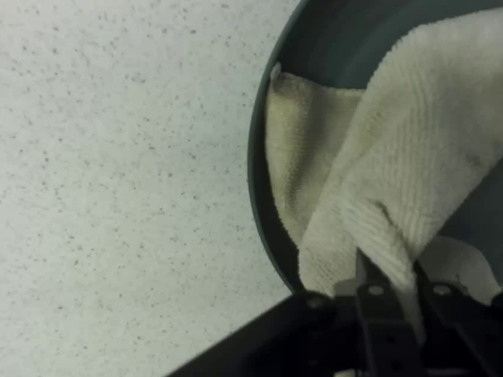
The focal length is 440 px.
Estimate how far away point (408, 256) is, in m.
0.146
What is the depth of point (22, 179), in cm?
23.8
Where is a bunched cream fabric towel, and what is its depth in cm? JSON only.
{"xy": [424, 136], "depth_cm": 15.4}
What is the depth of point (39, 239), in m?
0.254
